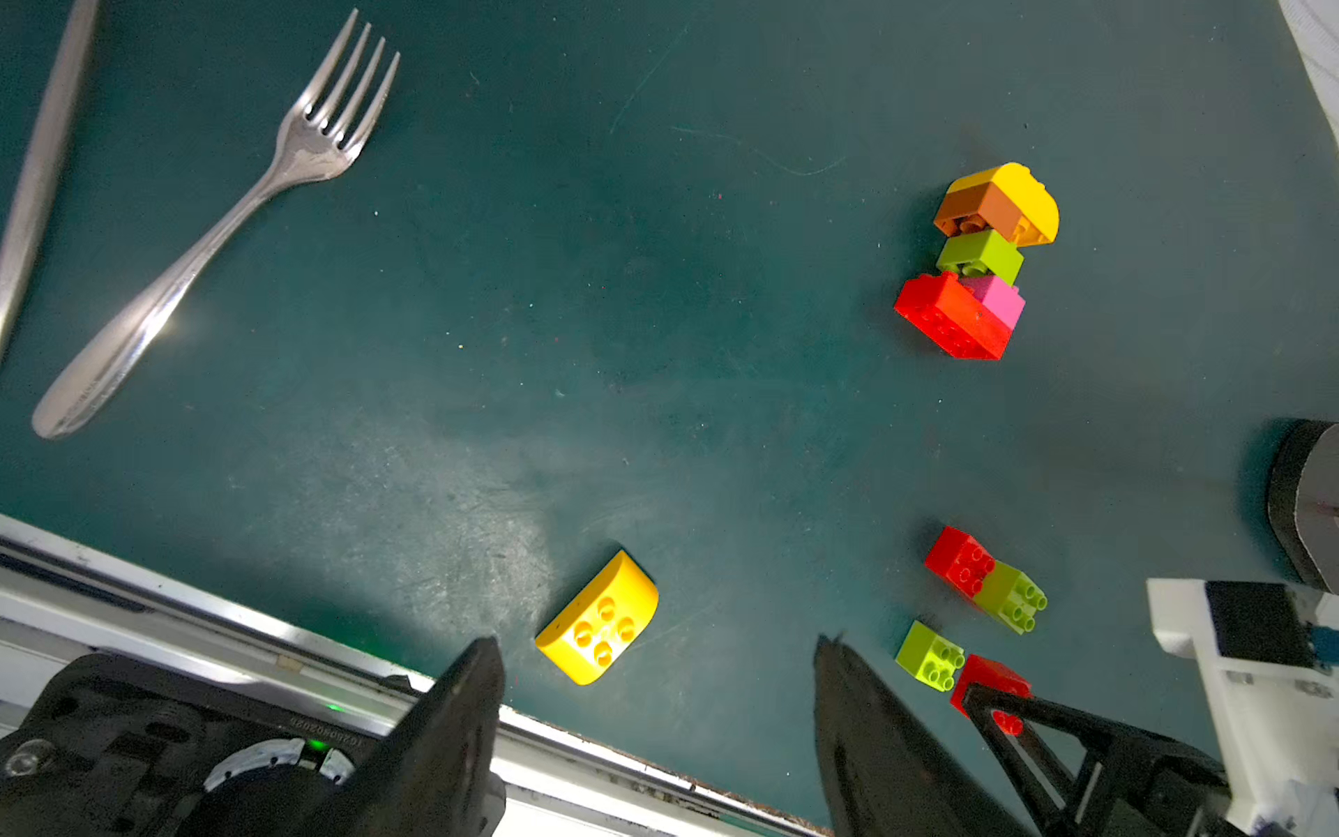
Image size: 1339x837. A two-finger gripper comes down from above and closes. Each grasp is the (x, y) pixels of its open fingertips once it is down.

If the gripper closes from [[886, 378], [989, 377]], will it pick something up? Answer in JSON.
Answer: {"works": false, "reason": "slips"}

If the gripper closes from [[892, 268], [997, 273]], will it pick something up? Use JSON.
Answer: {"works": true}

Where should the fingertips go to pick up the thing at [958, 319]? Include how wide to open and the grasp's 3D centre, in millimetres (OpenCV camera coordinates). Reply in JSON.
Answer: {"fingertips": [[930, 241], [985, 157]], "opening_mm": 64, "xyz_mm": [182, -119, 288]}

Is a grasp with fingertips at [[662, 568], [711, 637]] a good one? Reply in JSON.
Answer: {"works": false, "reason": "misses"}

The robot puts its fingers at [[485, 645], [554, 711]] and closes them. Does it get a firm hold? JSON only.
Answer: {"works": false, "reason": "misses"}

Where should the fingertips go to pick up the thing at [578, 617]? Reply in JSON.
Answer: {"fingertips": [[556, 559], [636, 668]]}

